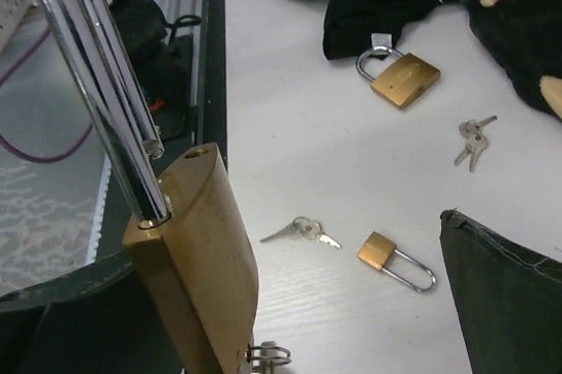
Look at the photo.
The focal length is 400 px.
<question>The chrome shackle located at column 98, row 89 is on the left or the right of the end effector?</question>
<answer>Left.</answer>
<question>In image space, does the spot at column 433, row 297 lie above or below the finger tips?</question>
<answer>Below.</answer>
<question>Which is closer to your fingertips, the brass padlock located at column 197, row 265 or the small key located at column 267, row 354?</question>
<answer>The brass padlock.</answer>
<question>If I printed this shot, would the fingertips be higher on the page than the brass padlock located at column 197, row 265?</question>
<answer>Yes.</answer>
